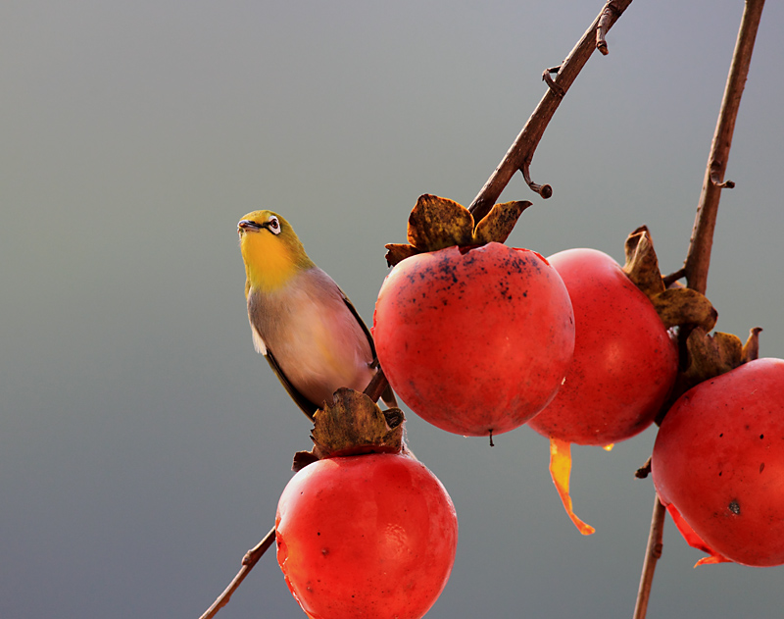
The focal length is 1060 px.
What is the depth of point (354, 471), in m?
0.301
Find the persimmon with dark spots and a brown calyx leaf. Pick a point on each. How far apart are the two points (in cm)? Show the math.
Persimmon with dark spots: pixel (475, 336), depth ≈ 27.6 cm
Brown calyx leaf: pixel (453, 227), depth ≈ 29.1 cm
Difference across the image ≈ 3.0 cm
Depth difference = 29.1 - 27.6 = 1.5 cm
Straight-line distance = √(difference across the image² + depth difference²) = √(3.0² + 1.5²) = 3.4 cm
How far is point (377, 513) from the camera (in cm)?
29.5
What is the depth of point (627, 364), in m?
0.319
